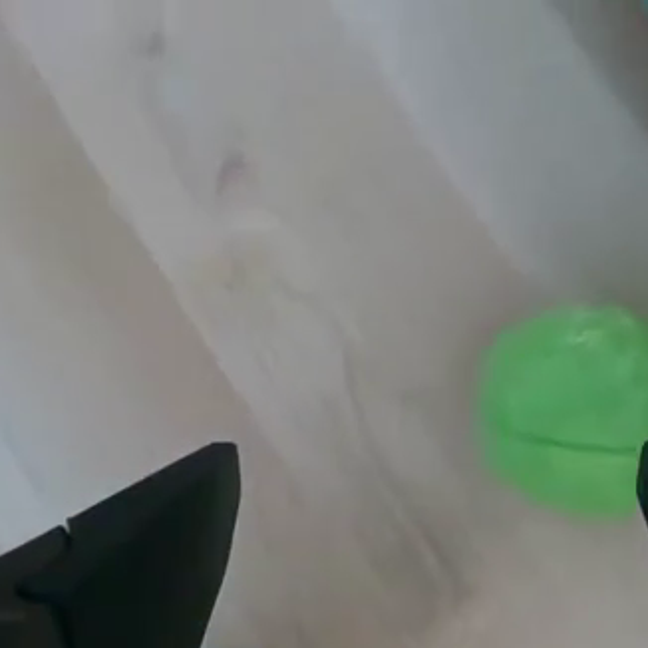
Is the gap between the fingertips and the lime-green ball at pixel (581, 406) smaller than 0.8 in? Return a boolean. false
